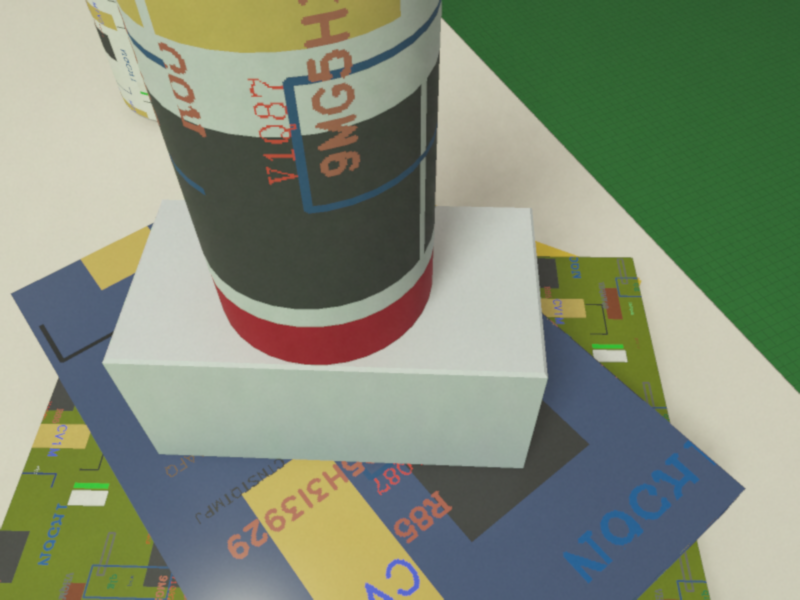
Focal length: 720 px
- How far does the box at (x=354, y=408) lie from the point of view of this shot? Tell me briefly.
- 17.5 centimetres from the camera.
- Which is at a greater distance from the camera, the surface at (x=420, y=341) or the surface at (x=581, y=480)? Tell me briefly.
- the surface at (x=581, y=480)
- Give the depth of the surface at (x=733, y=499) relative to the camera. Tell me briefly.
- Close to 19.1 centimetres.
